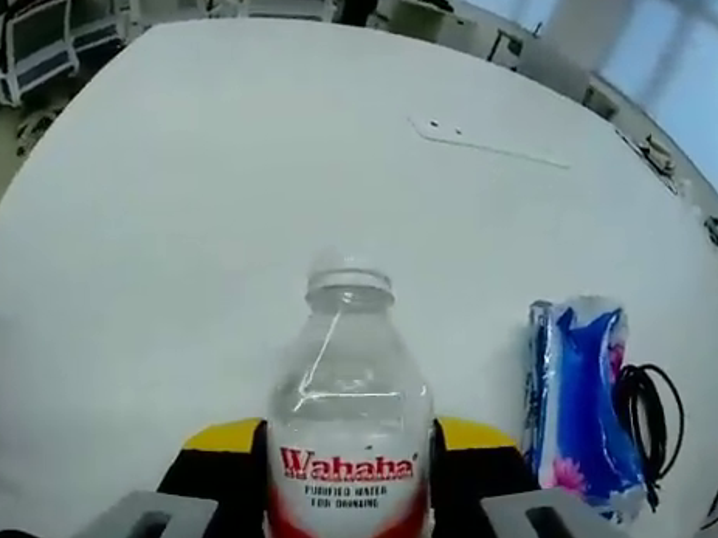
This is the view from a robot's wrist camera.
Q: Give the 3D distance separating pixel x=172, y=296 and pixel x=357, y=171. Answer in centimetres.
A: About 17.7 cm
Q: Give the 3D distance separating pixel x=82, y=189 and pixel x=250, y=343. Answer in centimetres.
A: About 19.8 cm
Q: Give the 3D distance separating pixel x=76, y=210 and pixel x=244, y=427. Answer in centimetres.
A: About 21.8 cm
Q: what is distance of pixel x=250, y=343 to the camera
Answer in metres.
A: About 0.160 m
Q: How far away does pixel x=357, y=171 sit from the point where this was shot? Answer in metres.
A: About 0.269 m
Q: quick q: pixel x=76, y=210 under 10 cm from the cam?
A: No
